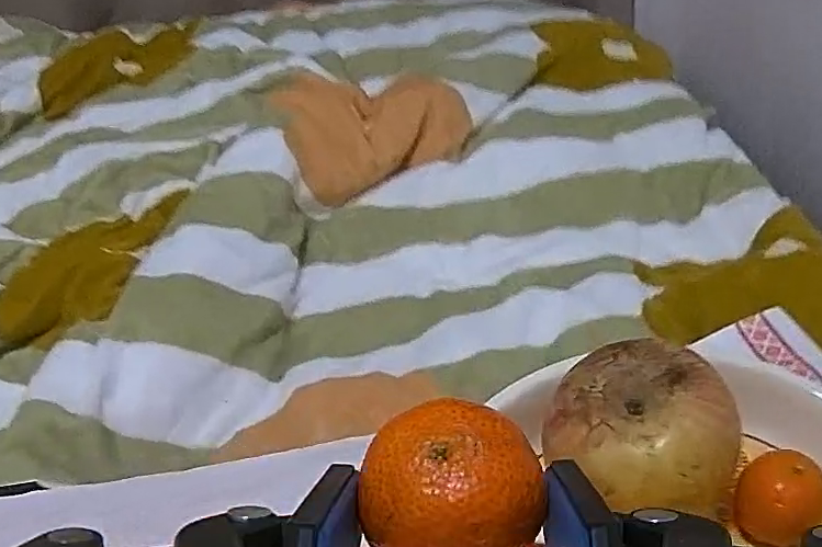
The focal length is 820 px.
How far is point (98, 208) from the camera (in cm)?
76.2
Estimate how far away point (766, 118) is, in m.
1.034
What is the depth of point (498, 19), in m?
1.114
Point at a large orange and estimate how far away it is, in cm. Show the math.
Pixel: (452, 491)
Edges: (373, 546), (523, 434)
Span in the image = √((523 - 373)² + (546 - 434)²) = 187 px
Actual span ≈ 3.3 cm
Distance from the camera = focal length · actual span / span in the image = 820 · 3.3 / 187 = 14.5 cm
